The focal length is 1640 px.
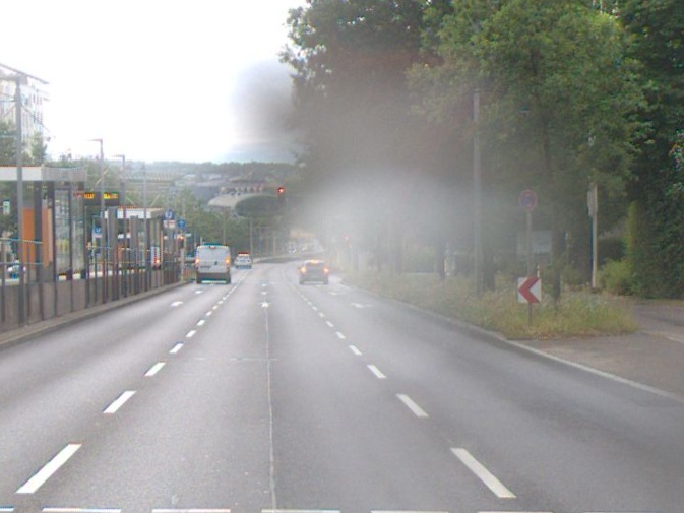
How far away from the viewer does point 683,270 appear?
50.5m

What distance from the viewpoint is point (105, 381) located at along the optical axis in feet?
71.3

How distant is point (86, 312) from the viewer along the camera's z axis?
44.8m

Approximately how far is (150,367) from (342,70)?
2239 cm

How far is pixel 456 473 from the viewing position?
12.4 metres

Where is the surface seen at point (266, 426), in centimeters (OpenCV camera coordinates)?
(-73, 157, 1589)

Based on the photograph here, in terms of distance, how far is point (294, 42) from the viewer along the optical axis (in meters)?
47.1

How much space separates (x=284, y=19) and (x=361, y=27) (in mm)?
2943

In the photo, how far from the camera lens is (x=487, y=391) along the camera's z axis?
2119cm

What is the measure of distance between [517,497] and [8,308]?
23152 mm

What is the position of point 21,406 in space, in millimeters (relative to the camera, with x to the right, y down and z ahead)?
(-3455, 1546, 17596)

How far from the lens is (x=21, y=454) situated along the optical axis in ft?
43.8

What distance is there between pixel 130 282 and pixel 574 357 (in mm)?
37941

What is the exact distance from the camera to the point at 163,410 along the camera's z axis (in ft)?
57.0

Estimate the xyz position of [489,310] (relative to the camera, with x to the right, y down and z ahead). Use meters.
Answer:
(3.55, 1.24, 39.61)

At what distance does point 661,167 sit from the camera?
49329 mm
